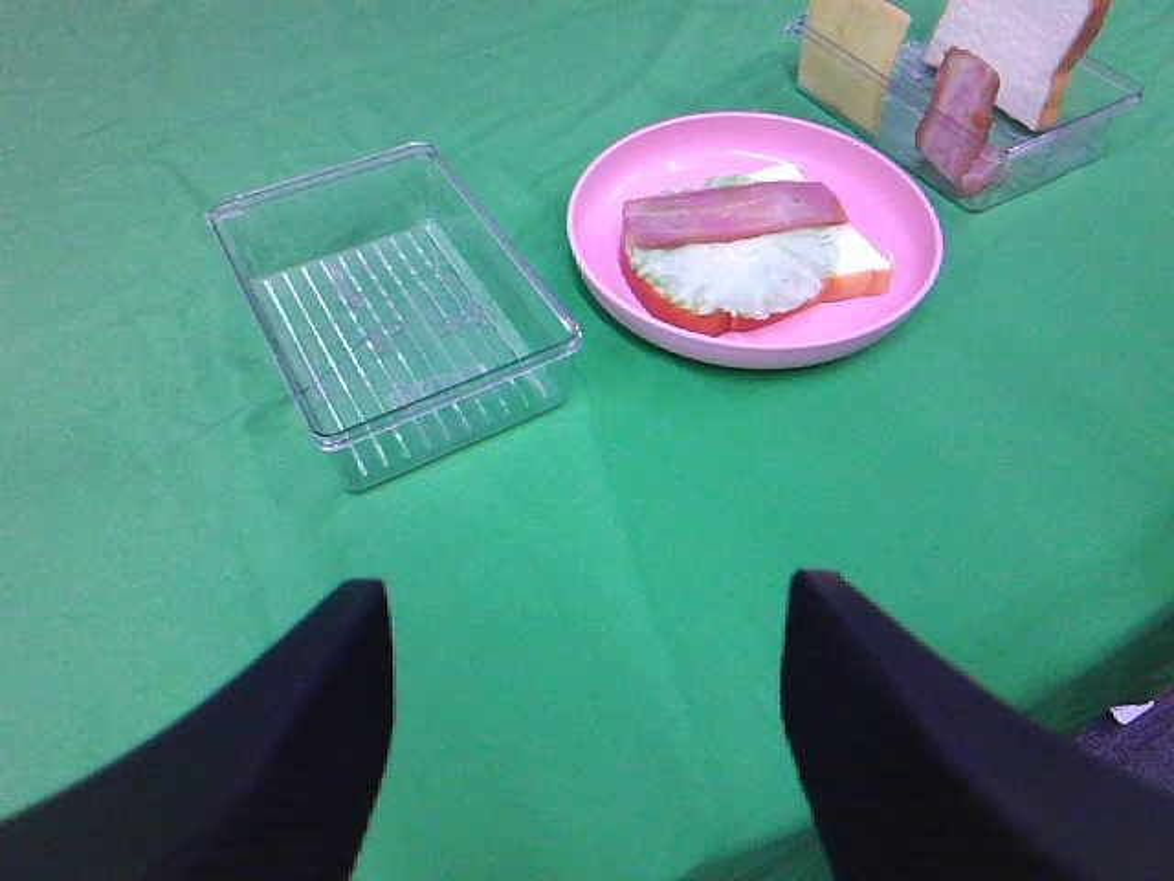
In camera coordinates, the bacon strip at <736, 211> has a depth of fifty-two centimetres.
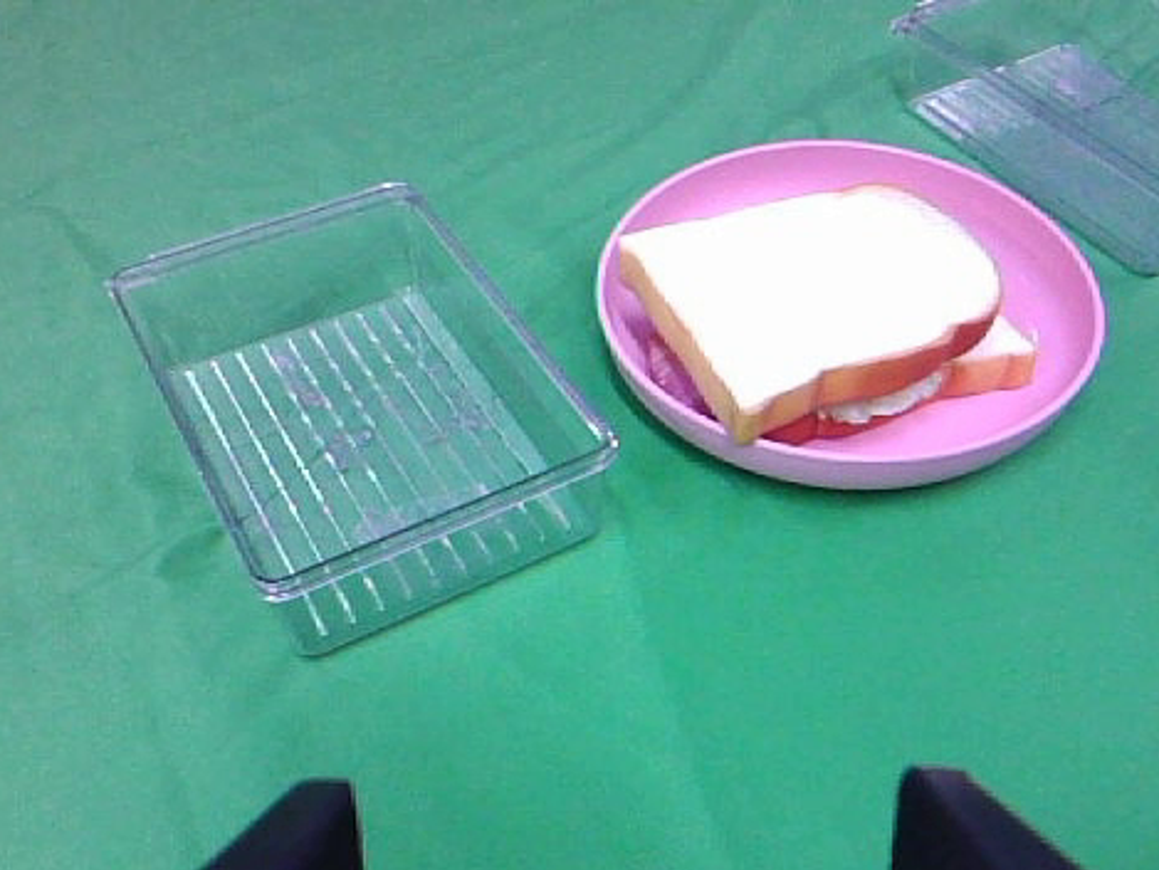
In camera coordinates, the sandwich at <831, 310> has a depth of forty-eight centimetres.
